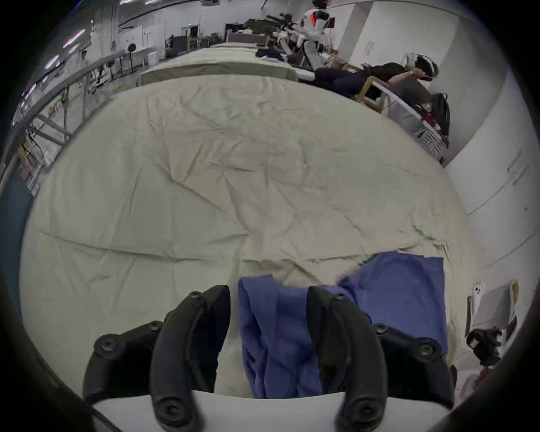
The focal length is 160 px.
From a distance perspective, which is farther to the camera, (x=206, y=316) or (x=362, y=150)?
(x=362, y=150)

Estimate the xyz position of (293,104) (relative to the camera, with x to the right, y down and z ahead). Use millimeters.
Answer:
(65, -323, 383)

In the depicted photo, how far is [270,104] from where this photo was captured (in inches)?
13.96

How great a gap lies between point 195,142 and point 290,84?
0.513 meters

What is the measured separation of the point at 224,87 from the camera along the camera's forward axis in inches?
15.05

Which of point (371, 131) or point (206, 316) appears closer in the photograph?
point (206, 316)

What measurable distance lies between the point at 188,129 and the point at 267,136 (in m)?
0.157

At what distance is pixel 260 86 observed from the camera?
420 millimetres

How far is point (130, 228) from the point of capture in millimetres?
150

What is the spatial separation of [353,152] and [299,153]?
150mm

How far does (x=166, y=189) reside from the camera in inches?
7.31

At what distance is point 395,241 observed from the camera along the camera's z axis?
22.4 centimetres

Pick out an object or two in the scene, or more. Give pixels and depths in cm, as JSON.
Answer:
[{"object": "blue cloth", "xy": [263, 326], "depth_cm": 10.9}]

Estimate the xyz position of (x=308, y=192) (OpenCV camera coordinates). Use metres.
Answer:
(0.056, -0.036, 0.229)

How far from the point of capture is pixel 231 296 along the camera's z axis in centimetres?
14.6

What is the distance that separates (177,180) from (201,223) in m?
0.079

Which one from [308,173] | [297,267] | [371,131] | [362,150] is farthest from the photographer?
[371,131]

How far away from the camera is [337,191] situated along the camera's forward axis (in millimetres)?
244
